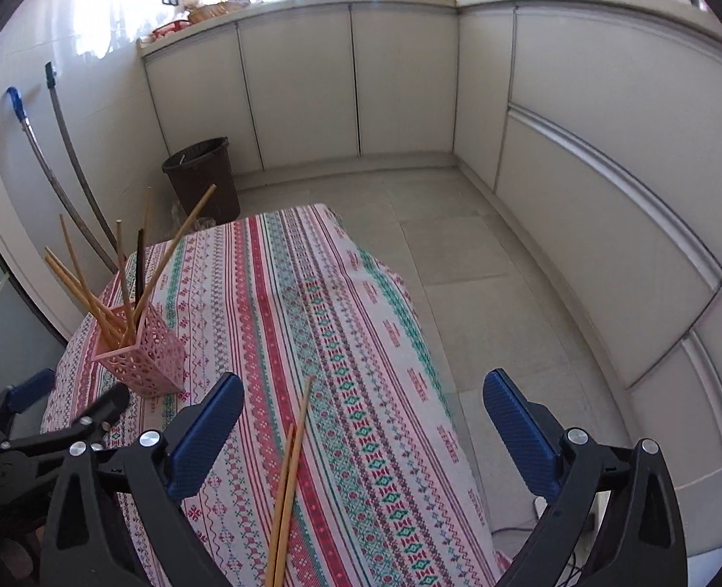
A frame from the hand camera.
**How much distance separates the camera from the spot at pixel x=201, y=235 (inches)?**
~19.5 inches

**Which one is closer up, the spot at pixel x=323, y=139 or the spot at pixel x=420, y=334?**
The spot at pixel x=420, y=334

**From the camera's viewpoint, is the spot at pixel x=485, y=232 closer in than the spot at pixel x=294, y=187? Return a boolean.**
True

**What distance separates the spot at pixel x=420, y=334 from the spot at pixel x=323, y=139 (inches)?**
~38.3 inches

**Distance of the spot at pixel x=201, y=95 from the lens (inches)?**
~31.9 inches

